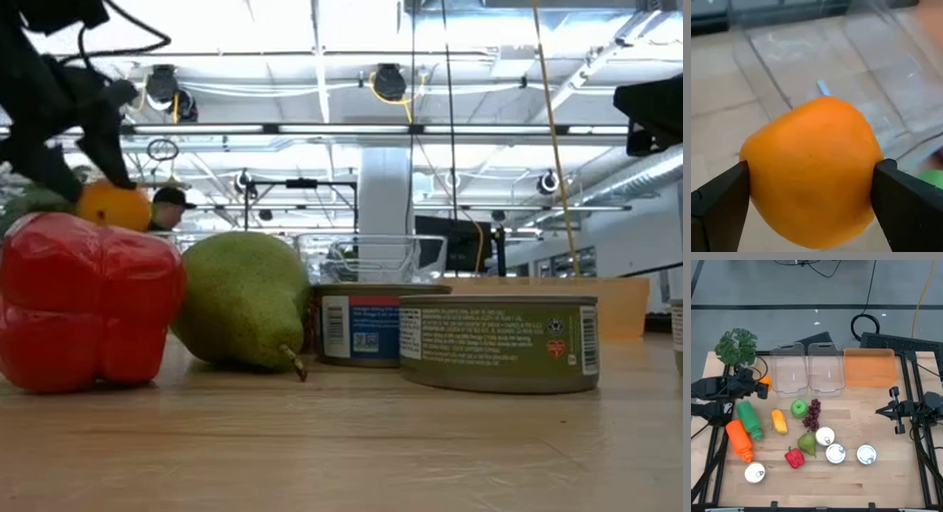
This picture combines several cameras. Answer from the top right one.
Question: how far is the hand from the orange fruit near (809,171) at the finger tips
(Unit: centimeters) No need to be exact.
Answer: The orange fruit near (809,171) lies roughly 2 centimeters from the fingertips.

